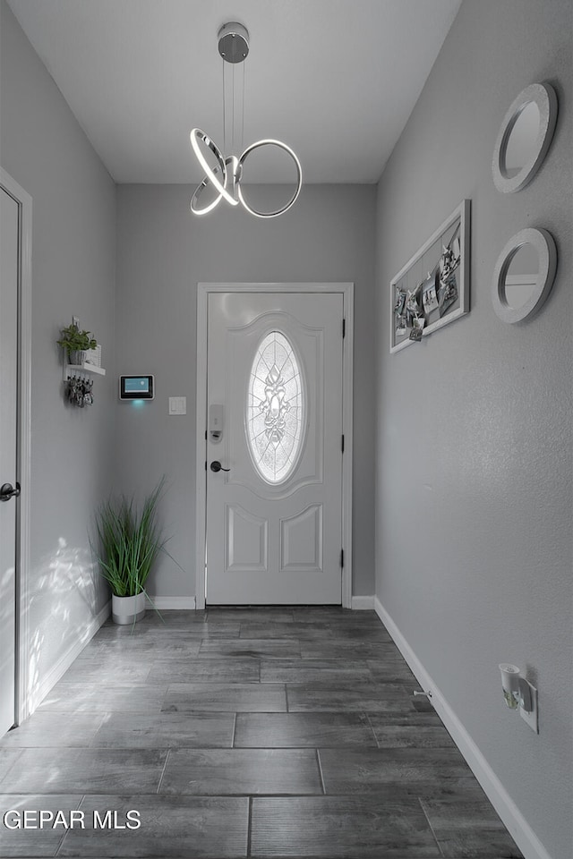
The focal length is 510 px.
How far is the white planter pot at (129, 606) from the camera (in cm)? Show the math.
Endpoints: (111, 607), (146, 607)
Physical span ≈ 20.7 cm
Span in pixels = 146 - 111 = 35 px
Distance from the camera = focal length * physical span / span in pixels = 510 * 20.7 / 35 = 301.6 cm
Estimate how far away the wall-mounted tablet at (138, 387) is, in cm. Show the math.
Endpoints: (119, 387), (154, 387)
Physical span ≈ 22.2 cm
Span in pixels = 154 - 119 = 35 px
Distance from the camera = focal length * physical span / span in pixels = 510 * 22.2 / 35 = 323.5 cm
